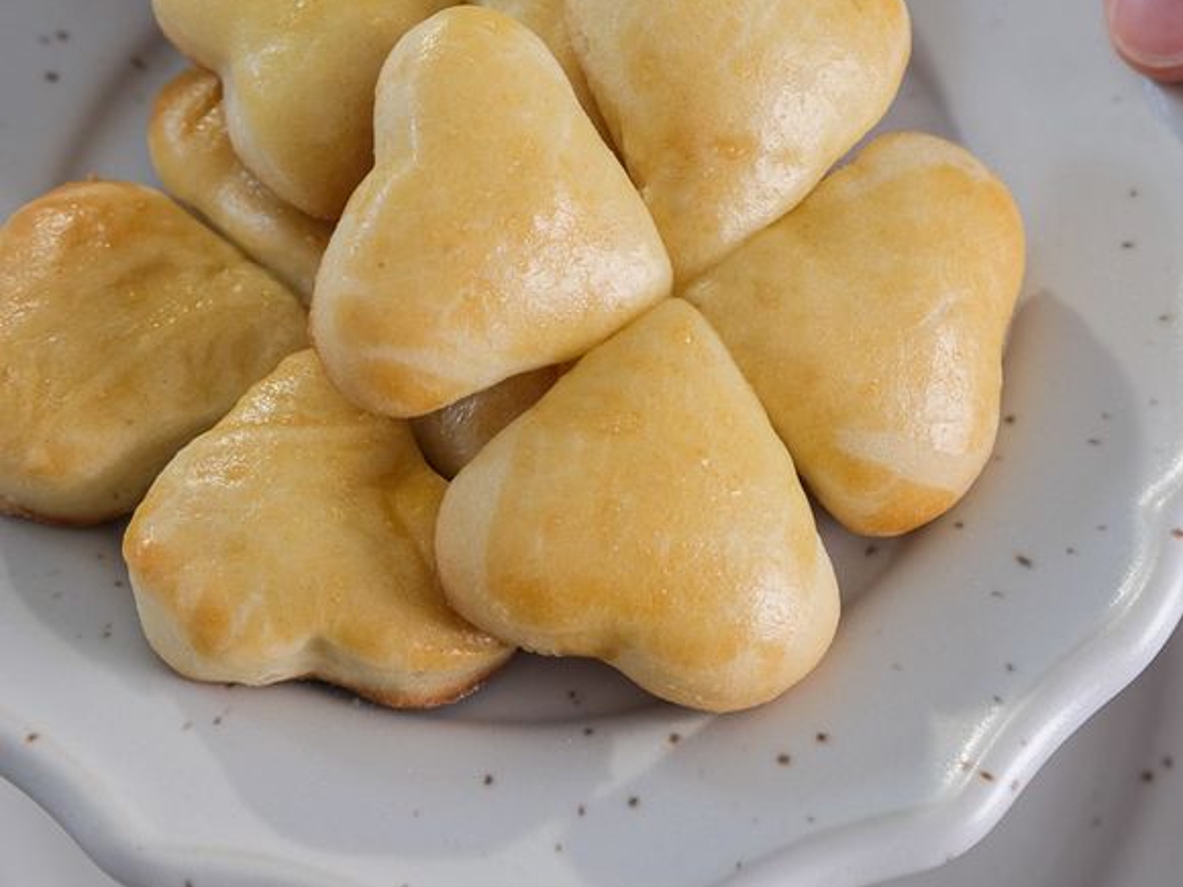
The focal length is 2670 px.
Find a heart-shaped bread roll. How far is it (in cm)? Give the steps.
Location: (480, 227)
Edges: (423, 414), (529, 31)
Size in pixels = sqrt((529 - 423)^2 + (414 - 31)^2) = 397 px
Real size ≈ 5.0 cm
Distance = focal length * real size / size in pixels = 2670 * 5.0 / 397 = 33.6 cm
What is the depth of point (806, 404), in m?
0.34
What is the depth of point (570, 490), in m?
0.33
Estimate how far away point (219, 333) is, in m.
0.36
